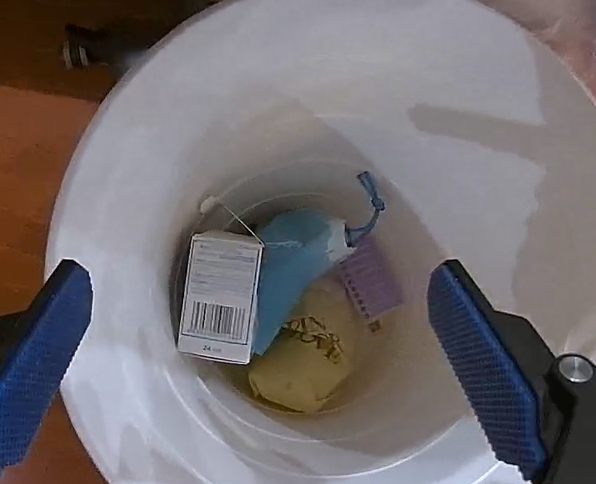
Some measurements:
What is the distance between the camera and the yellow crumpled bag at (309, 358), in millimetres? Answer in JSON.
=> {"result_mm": 374}
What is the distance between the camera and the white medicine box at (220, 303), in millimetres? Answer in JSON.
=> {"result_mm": 337}
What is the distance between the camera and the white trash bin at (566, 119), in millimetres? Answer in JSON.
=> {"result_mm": 223}
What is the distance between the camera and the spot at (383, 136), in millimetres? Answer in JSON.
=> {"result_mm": 312}
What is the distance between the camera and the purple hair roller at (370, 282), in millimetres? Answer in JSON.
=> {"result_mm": 414}
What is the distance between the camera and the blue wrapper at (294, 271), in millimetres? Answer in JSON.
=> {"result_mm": 362}
